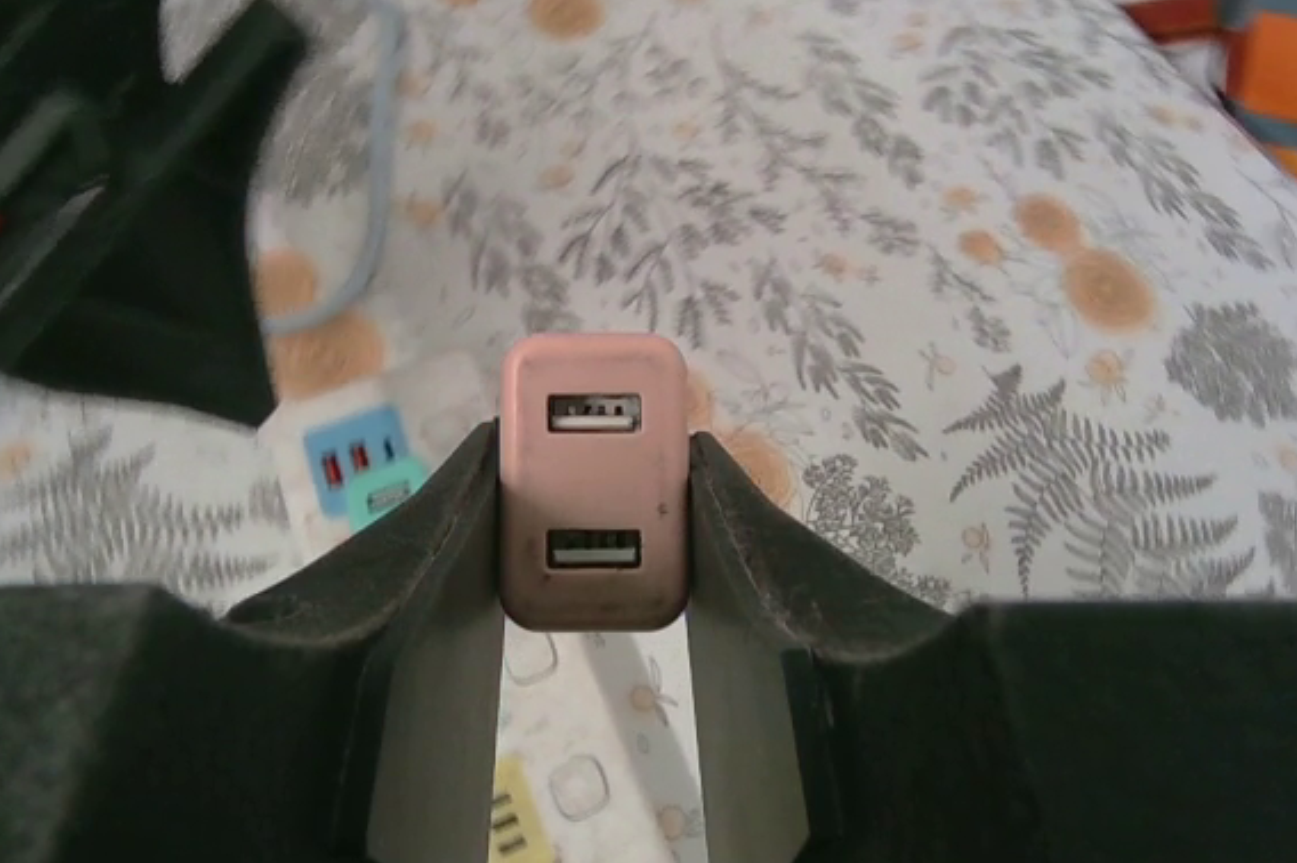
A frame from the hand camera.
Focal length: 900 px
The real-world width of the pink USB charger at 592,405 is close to 2.5 cm.
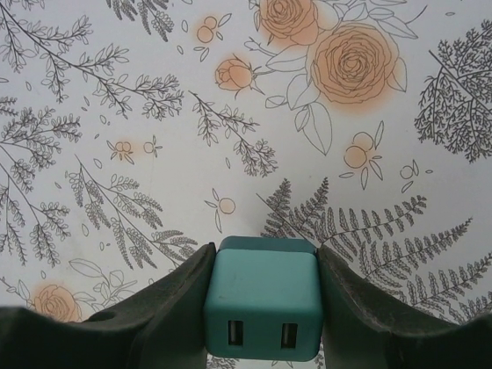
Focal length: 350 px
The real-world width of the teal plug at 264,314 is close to 3.7 cm.
